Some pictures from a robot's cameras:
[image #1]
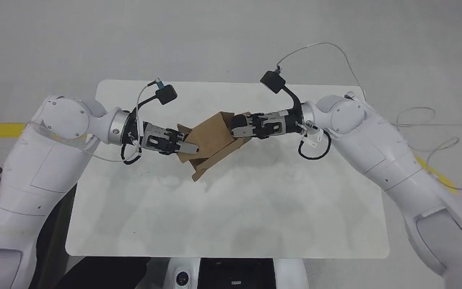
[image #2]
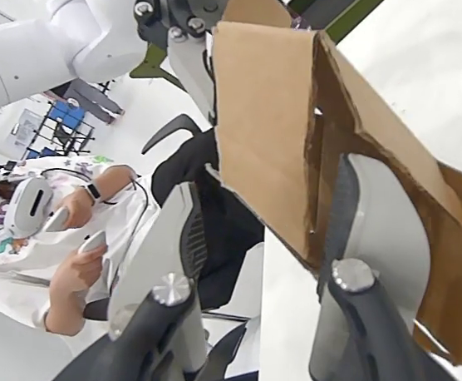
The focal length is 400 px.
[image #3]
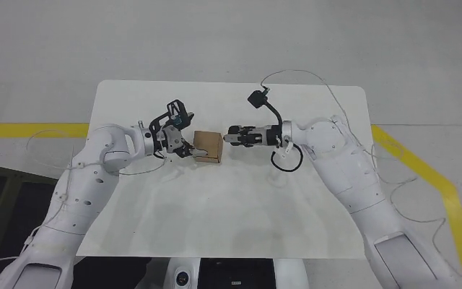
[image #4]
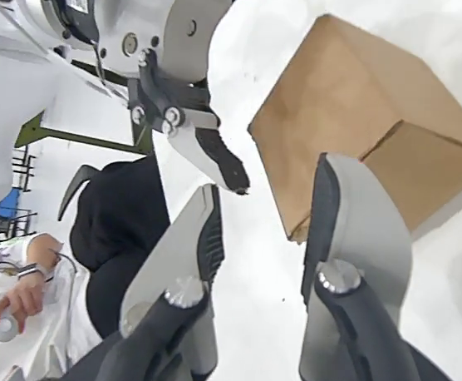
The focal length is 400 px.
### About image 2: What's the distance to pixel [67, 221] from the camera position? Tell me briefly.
Somewhere near 1002 mm.

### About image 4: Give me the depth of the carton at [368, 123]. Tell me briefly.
Somewhere near 156 mm.

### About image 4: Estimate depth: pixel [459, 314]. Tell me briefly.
Close to 196 mm.

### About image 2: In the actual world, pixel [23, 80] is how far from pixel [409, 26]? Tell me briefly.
approx 470 mm

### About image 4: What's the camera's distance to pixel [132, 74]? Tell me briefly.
210 mm or so.

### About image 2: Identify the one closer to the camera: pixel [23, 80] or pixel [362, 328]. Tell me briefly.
pixel [362, 328]

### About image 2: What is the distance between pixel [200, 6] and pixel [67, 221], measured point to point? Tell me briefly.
Looks like 882 mm.

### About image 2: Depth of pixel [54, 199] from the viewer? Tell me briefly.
1038 mm from the camera.

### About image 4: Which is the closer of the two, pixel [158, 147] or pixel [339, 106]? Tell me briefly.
Pixel [339, 106], it seems.

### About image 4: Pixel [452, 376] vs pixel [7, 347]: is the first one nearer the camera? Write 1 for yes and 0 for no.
1

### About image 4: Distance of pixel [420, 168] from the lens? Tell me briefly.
I'd estimate 166 mm.

